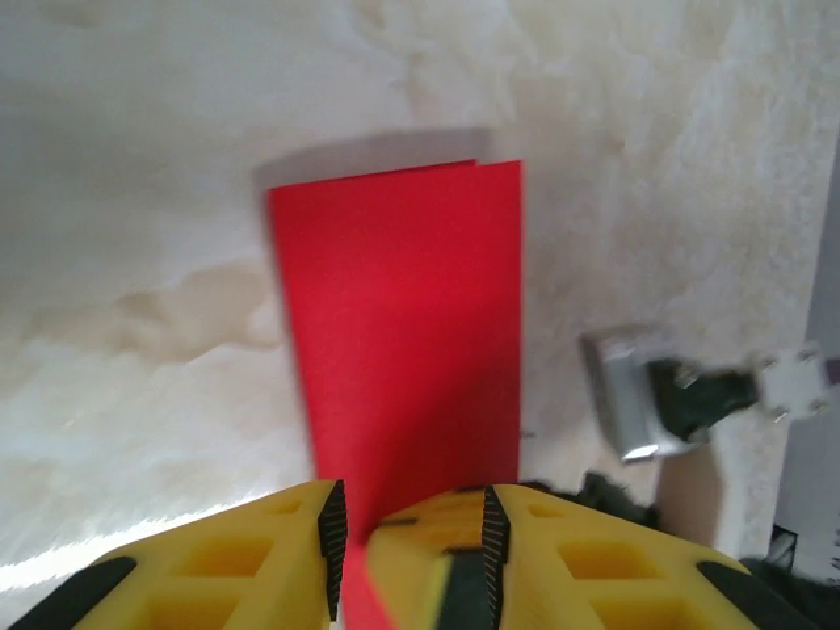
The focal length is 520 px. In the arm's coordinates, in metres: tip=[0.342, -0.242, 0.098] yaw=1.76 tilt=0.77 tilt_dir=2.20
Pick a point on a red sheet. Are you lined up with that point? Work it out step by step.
Red sheet: at (400, 268)
Spot straight below the gripper: (234, 400)
Error right in the picture ~ 0.052 m
Error up in the picture ~ 0.039 m
Picture right, in the arm's axes = (cos(yaw), sin(yaw)) = (cos(1.76), sin(1.76)) = (-0.188, 0.982)
Picture up, in the arm's axes = (-sin(yaw), cos(yaw)) = (-0.982, -0.188)
Move = error right * picture right + error up * picture up = 0.052 * (-0.188, 0.982) + 0.039 * (-0.982, -0.188) = (-0.048, 0.044) m
New position = tip + move = (0.342, -0.242) + (-0.048, 0.044) = (0.294, -0.198) m
Distance to move = sqrt((-0.048)**2 + 0.044**2) = 0.065 m
Lined up (within 0.02 m)? 0.065 >= 0.02, so no
